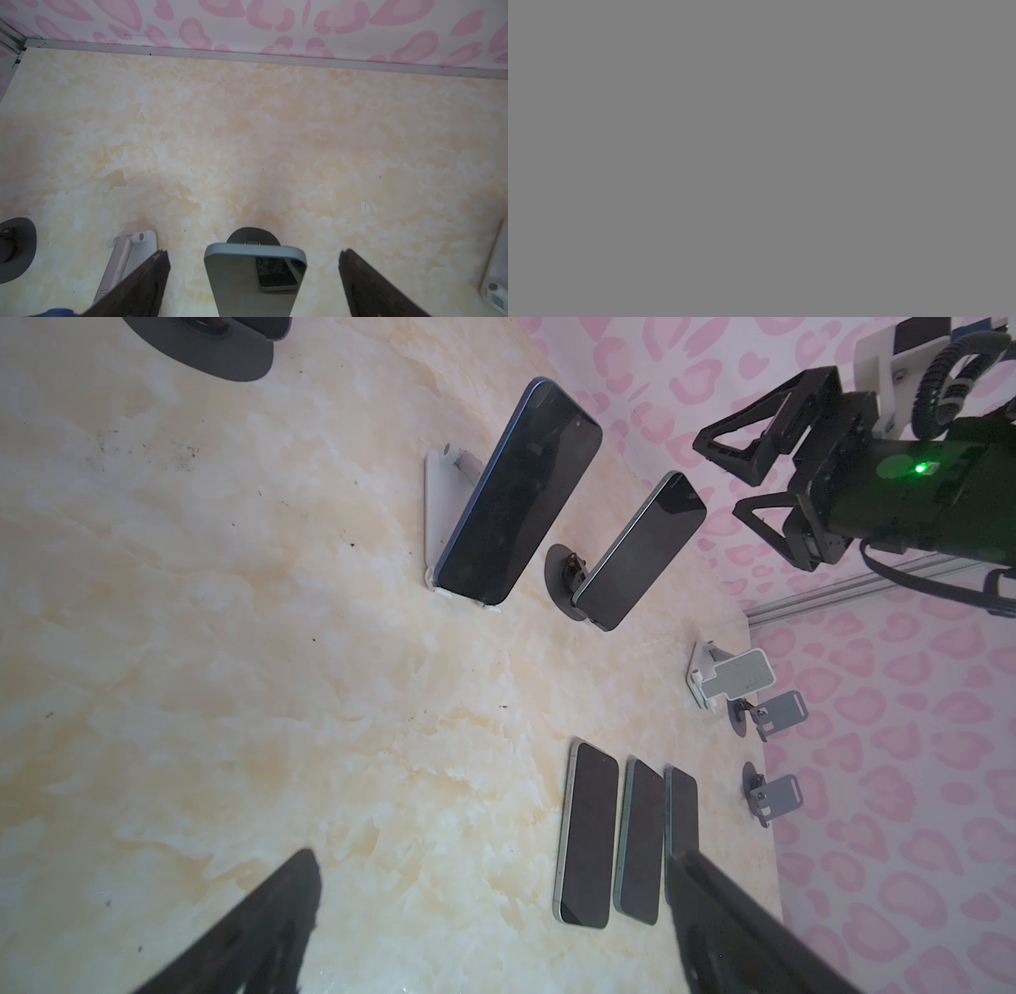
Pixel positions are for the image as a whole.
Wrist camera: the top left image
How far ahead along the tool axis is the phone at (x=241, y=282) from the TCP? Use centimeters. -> 2.0
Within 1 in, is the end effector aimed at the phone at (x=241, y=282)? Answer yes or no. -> no
